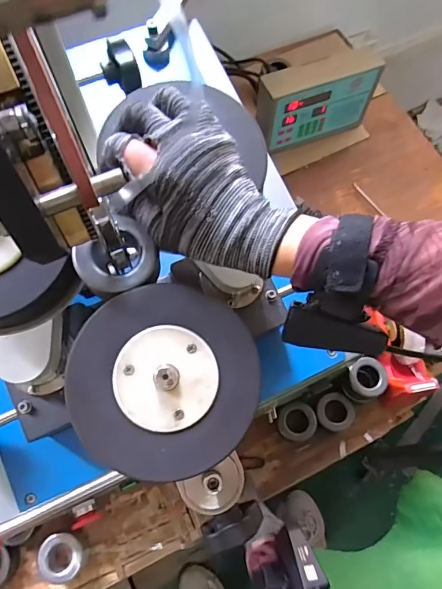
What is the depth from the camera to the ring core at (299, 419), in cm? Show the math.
Edge pixels: (297, 400), (297, 443)
Actual span parallel to the image plane ≈ 6.7 cm
Apparent span = 443 - 400 = 43 px
Focal length ≈ 420 px
Depth = focal length · actual span / apparent span = 420 · 6.7 / 43 = 65.4 cm
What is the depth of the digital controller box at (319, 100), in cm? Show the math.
Edge pixels: (255, 113), (380, 77)
Actual span parallel to the image plane ≈ 25.2 cm
Apparent span = √((380 - 255)² + (113 - 77)²) = 130 px
Depth = focal length · actual span / apparent span = 420 · 25.2 / 130 = 81.4 cm
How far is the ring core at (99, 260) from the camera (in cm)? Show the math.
Edge pixels: (86, 286), (149, 236)
Actual span parallel to the image plane ≈ 5.9 cm
Apparent span = √((149 - 86)² + (286 - 236)²) = 80 px
Depth = focal length · actual span / apparent span = 420 · 5.9 / 80 = 31.0 cm
